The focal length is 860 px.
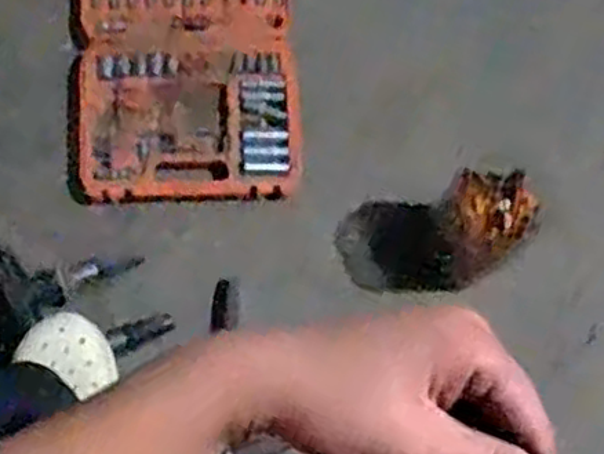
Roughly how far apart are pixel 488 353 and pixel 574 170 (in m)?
0.75

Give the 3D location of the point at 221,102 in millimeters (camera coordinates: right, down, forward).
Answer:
(-94, -142, 1011)

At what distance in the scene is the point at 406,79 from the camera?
1035 mm

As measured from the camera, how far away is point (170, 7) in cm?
104.8

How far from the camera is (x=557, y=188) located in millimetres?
1017

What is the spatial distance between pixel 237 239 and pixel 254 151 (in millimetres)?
101

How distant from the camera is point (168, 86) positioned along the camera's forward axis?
3.316ft

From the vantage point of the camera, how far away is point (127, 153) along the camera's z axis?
3.199 feet

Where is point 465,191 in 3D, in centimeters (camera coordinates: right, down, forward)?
(16.1, -3.4, 89.3)

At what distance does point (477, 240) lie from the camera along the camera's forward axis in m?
0.88

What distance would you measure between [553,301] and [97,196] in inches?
20.57

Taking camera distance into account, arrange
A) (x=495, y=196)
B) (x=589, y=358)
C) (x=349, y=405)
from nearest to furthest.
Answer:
1. (x=349, y=405)
2. (x=495, y=196)
3. (x=589, y=358)

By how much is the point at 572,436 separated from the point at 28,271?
614 millimetres

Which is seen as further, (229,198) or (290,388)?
(229,198)

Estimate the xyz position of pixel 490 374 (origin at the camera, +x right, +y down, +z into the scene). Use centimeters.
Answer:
(6.6, 5.2, 30.8)

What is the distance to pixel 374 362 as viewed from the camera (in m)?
0.31

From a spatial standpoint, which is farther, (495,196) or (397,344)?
(495,196)

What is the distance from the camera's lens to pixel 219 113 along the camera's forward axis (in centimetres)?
100.9

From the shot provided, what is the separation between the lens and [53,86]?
1.01 m

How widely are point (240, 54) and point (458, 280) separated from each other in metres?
0.36

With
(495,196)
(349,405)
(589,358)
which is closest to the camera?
(349,405)

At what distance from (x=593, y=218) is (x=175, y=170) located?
1.526 feet
